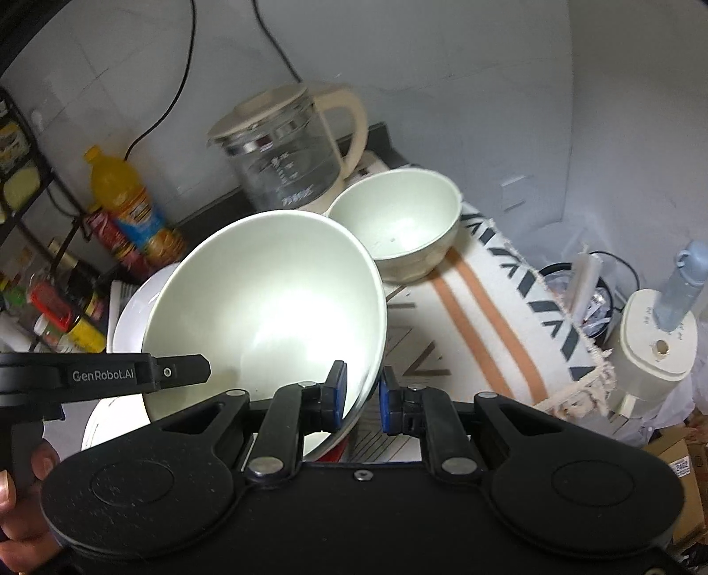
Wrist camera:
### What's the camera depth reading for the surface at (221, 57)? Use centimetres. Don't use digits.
Thirty-nine centimetres.

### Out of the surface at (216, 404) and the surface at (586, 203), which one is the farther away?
The surface at (586, 203).

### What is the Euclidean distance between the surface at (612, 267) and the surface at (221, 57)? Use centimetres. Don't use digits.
One hundred nine centimetres.

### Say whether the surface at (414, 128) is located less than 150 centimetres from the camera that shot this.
Yep.

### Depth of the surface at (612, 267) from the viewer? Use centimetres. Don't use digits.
Seventy-seven centimetres.

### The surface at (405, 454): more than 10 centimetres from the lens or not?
Yep.

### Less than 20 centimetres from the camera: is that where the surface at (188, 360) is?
Yep.

